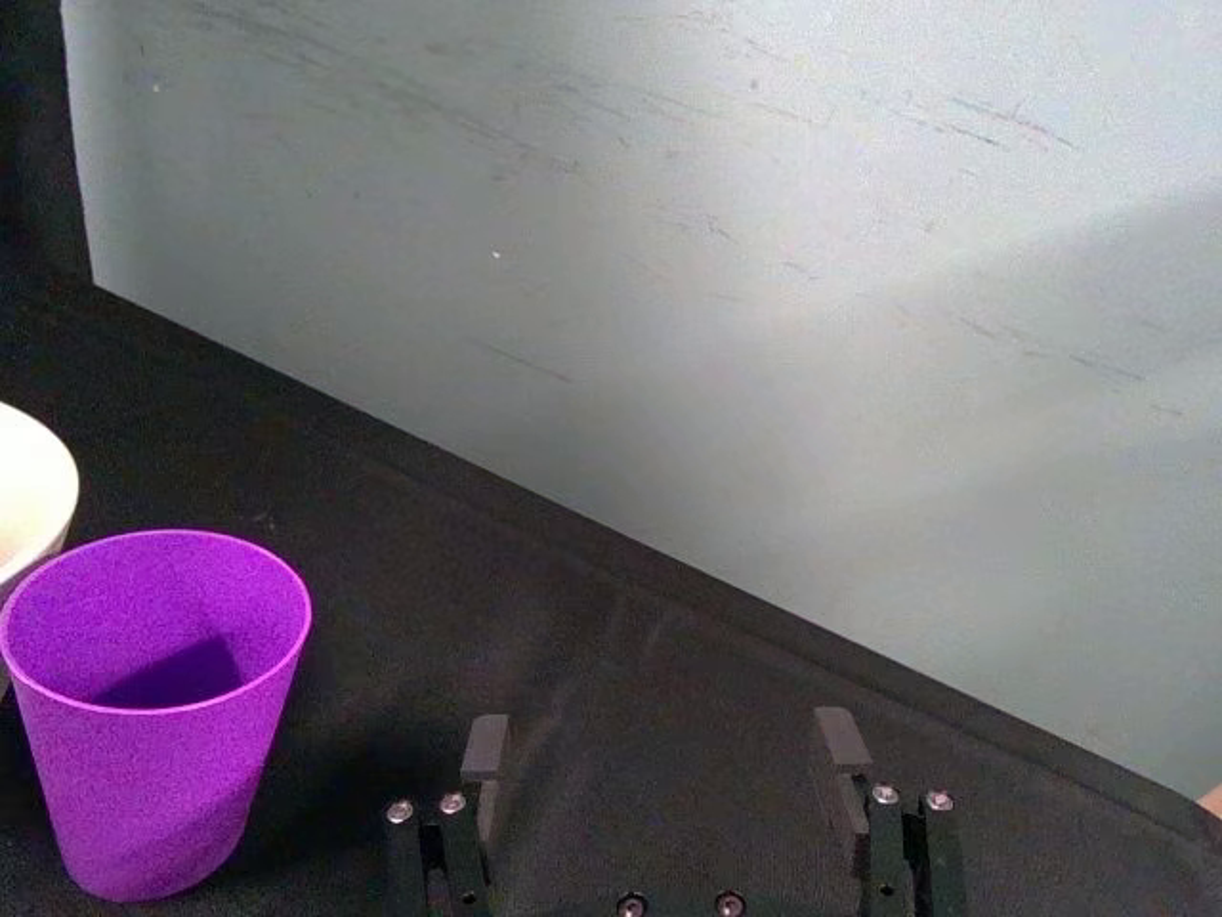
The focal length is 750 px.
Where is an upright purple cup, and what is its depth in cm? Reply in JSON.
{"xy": [153, 715], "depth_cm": 15.2}
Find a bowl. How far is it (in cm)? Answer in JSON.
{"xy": [29, 497], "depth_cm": 22.8}
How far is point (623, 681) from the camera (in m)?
0.33
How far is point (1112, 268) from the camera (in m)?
0.56
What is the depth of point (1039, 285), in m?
0.57
